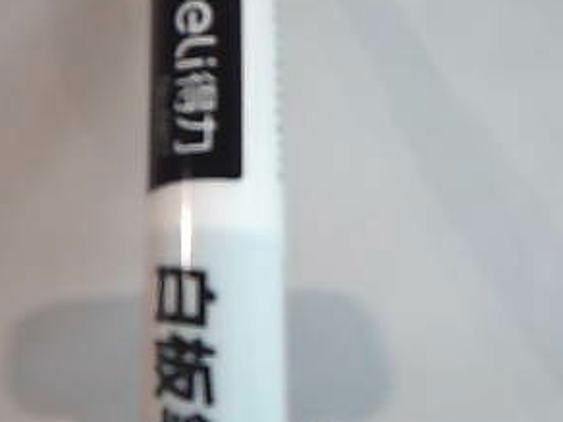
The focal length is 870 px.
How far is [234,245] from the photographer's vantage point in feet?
0.296

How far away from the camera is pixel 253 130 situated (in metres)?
0.096

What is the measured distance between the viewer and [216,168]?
0.093m

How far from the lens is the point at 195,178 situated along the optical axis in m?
0.092

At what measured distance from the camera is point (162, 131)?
0.096 meters

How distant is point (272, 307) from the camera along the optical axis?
92 millimetres

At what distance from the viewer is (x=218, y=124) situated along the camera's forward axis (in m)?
0.095
